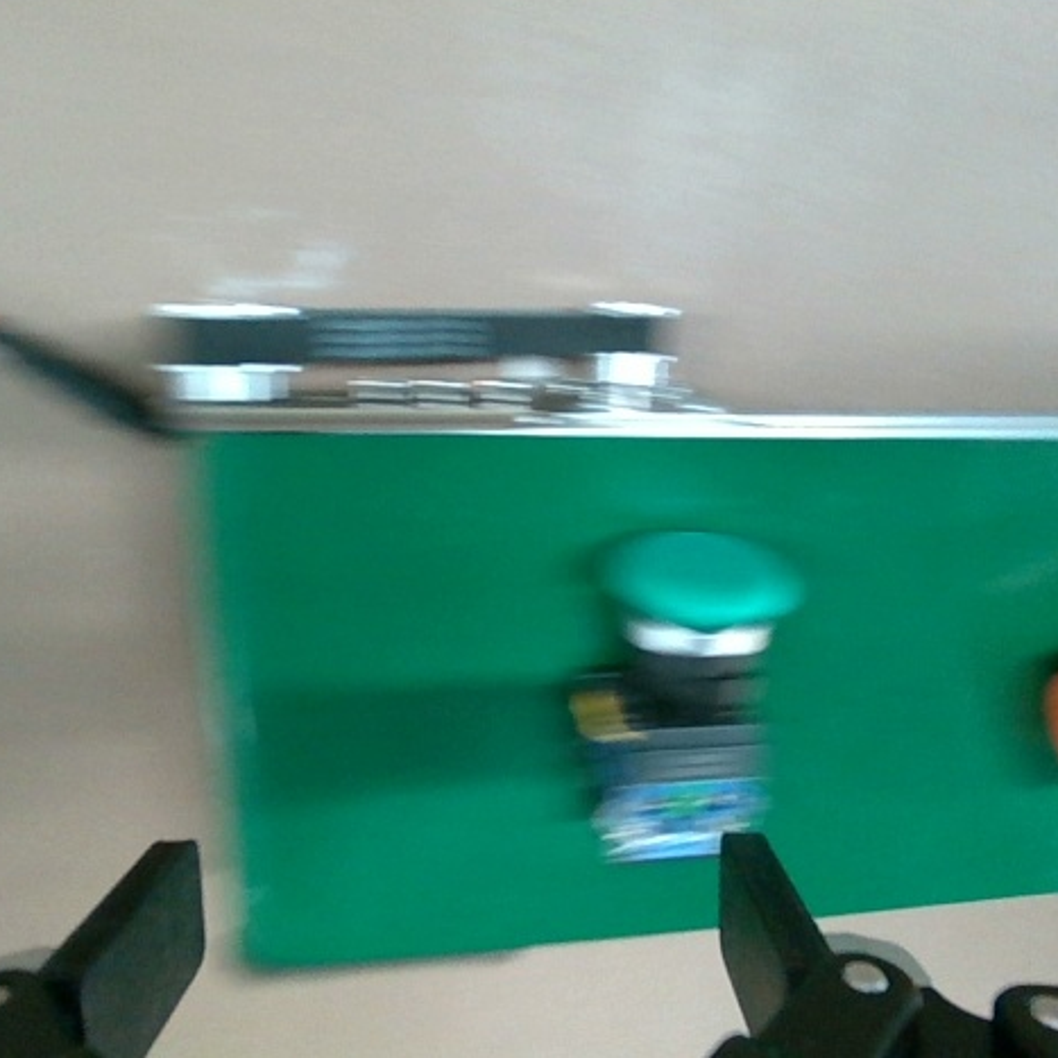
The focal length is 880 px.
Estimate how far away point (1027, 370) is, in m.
0.29
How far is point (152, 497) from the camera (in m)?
0.26
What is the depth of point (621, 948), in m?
0.35
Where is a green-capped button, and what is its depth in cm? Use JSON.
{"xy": [692, 581], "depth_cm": 21.3}
